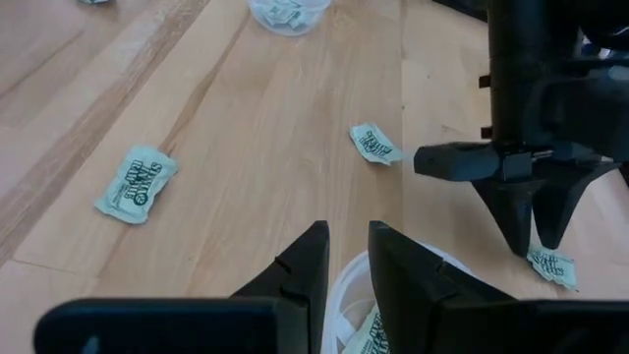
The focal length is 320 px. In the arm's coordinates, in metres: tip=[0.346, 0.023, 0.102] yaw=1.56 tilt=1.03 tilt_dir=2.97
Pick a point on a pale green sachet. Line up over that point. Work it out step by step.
Pale green sachet: at (147, 168)
Spot straight below the gripper: (286, 314)
Error right in the image ≈ -0.102 m
Error up in the image ≈ 0.083 m
Image right, in the arm's axes = (cos(yaw), sin(yaw)) = (cos(1.56), sin(1.56)) = (0.011, 1.000)
Image up, in the arm's axes = (-sin(yaw), cos(yaw)) = (-1.000, 0.011)
Move = error right * image right + error up * image up = -0.102 * (0.011, 1.000) + 0.083 * (-1.000, 0.011) = (-0.084, -0.101) m
New position = tip + move = (0.346, 0.023) + (-0.084, -0.101) = (0.262, -0.078) m
Distance to move = sqrt((-0.084)^2 + (-0.101)^2) = 0.131 m
Lined up before moving (within 0.02 m)? 0.131 >= 0.02, so no
